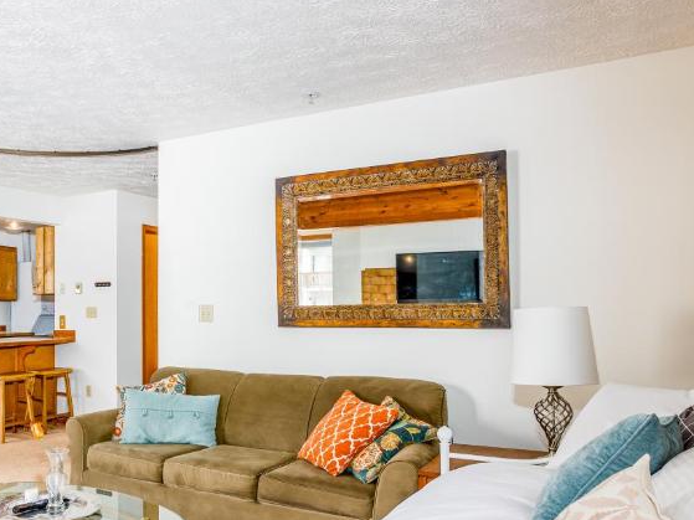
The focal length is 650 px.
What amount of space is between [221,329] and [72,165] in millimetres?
2087

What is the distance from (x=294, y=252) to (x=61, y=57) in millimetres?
1718

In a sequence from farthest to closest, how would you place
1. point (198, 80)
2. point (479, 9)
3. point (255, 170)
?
point (255, 170), point (198, 80), point (479, 9)

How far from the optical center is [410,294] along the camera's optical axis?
373cm

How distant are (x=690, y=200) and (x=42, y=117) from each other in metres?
3.55

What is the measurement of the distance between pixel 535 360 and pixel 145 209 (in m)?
4.99

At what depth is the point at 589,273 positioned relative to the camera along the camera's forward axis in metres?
3.48

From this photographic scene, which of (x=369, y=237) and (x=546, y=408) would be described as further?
(x=369, y=237)

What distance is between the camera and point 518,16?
9.63 ft

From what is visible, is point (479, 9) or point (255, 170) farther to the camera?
point (255, 170)

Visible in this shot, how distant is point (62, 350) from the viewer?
6.57 meters

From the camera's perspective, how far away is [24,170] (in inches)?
208

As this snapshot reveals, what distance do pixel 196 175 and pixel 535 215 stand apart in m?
2.19

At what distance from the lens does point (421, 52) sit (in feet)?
10.7

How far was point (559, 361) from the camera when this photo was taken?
2.73 meters

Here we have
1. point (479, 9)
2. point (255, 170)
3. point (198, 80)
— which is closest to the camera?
point (479, 9)

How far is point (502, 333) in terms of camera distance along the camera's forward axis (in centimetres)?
358

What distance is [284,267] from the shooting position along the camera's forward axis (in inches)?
159

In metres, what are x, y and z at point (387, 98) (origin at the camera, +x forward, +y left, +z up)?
(3.90, -0.21, 0.91)

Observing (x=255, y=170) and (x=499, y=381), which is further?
(x=255, y=170)

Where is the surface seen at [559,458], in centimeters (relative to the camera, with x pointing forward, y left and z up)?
(240, -73, -70)

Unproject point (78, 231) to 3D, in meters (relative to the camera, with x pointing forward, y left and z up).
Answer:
(6.53, 2.81, 0.31)

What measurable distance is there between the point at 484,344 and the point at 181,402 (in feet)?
5.63
